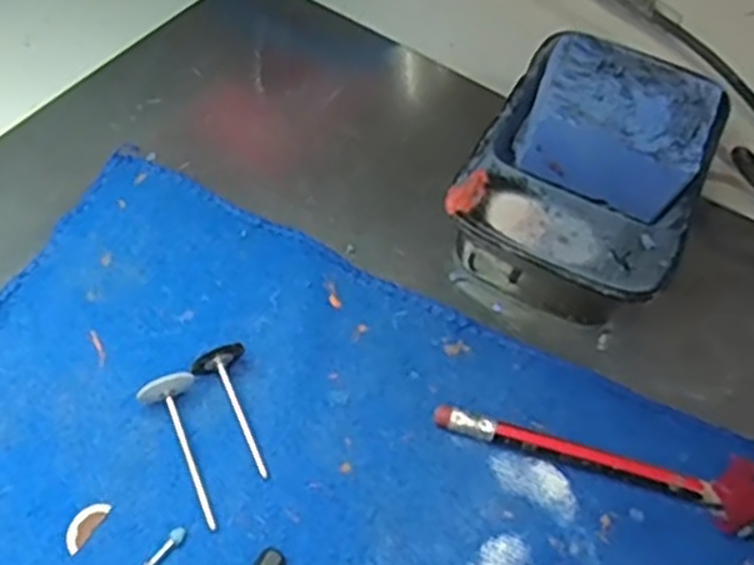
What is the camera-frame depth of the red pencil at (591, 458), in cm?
26.4
